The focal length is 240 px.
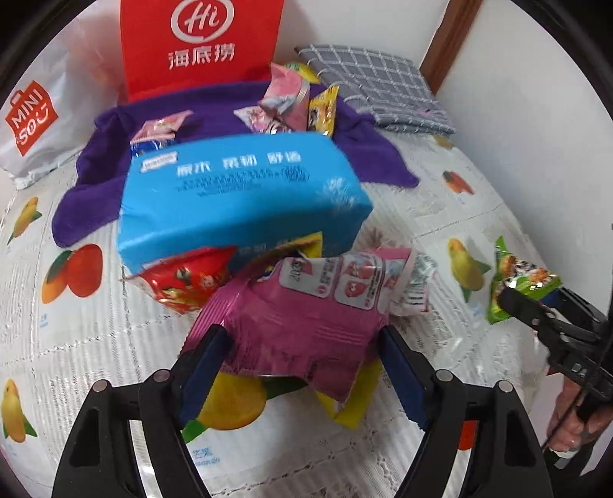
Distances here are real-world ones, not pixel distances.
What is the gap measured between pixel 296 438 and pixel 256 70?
428 millimetres

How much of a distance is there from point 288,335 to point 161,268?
0.064 m

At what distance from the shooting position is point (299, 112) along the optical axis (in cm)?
21.7

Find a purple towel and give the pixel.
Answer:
(96, 172)

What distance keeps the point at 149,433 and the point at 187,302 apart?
0.076 meters

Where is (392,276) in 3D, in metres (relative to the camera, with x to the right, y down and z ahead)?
(0.040, 0.004, 0.098)

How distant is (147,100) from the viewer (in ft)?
0.714

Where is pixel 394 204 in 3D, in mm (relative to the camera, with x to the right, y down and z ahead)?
(96, -65, 228)

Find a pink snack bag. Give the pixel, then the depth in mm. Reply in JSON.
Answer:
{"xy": [307, 326], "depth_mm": 96}

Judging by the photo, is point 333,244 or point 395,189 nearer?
point 333,244

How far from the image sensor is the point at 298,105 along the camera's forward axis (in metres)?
0.210

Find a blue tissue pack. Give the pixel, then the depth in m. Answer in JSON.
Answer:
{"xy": [241, 199], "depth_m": 0.117}

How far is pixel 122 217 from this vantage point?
10.1 centimetres

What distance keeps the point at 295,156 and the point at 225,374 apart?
0.142m

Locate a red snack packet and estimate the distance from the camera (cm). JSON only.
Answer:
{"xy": [188, 282], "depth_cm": 9.9}

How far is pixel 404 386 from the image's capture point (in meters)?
0.074

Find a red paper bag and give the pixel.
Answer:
(203,42)

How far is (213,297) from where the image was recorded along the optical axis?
0.101 meters

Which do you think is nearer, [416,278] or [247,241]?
[247,241]

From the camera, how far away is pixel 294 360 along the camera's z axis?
0.317 ft

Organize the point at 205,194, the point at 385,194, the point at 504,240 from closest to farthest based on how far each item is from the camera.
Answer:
the point at 205,194 < the point at 504,240 < the point at 385,194

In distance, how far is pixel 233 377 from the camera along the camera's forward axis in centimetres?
12.4

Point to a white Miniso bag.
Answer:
[35, 123]
